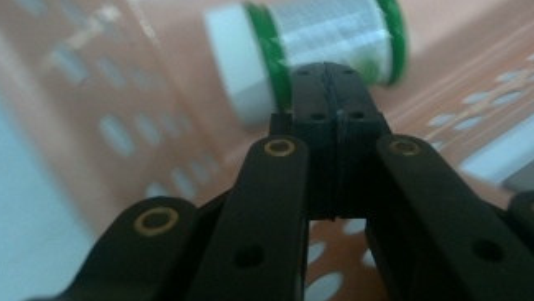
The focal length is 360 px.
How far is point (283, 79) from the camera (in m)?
0.110
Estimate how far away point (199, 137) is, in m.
0.133
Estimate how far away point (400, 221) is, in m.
0.066
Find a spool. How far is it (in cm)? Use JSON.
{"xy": [309, 43], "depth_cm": 11.0}
